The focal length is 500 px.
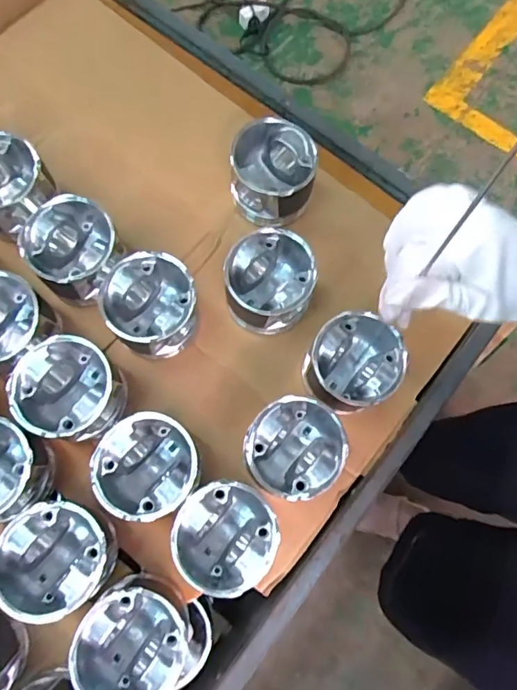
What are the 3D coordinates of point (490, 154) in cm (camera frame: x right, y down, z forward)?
(65.3, -53.5, 140.6)

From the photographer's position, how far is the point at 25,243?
1.637 ft

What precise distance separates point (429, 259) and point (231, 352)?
0.294 m

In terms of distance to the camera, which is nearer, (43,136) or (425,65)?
(43,136)

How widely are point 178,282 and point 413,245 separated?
25.7cm

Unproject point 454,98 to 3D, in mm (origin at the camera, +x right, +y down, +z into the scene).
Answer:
(563, -707, 1433)

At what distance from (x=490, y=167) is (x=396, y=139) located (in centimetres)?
28.3

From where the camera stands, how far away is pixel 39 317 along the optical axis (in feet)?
1.599

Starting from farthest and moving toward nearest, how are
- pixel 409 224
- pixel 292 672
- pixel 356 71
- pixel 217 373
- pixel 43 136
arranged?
pixel 356 71, pixel 292 672, pixel 43 136, pixel 217 373, pixel 409 224

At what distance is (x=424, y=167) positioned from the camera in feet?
4.574

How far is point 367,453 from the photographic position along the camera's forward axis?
0.550 meters

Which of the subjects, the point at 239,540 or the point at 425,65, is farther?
the point at 425,65

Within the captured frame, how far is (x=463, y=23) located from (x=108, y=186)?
55.65 inches

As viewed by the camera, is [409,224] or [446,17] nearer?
[409,224]

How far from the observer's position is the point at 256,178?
1.765ft

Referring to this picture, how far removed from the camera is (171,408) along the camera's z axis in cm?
54.6

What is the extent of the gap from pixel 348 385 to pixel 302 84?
3.838 ft

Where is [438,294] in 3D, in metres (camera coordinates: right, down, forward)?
(0.115, -0.032, 0.321)

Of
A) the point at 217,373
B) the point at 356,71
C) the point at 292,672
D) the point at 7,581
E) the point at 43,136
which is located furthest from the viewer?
the point at 356,71

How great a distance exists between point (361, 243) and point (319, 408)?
0.226 metres

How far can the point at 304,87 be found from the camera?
1.395m

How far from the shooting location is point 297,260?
54.8 centimetres

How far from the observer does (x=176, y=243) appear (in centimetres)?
59.7
